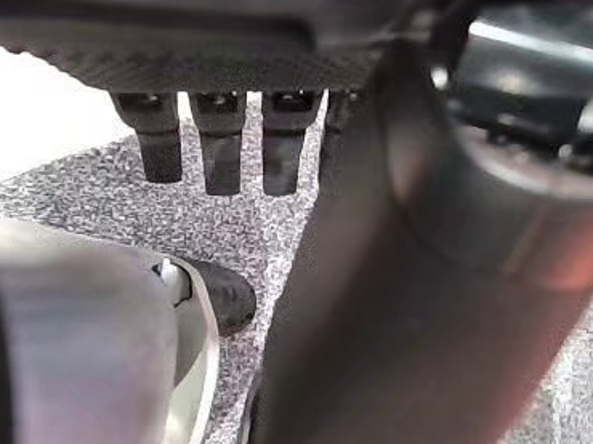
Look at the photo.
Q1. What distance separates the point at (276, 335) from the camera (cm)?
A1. Roughly 9.1 cm.

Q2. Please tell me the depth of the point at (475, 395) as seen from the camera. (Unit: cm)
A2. It's about 6.9 cm away.

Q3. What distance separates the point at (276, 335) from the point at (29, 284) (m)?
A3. About 0.057 m.

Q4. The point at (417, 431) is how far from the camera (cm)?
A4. Somewhere near 7.6 cm.

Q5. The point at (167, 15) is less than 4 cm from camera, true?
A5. no

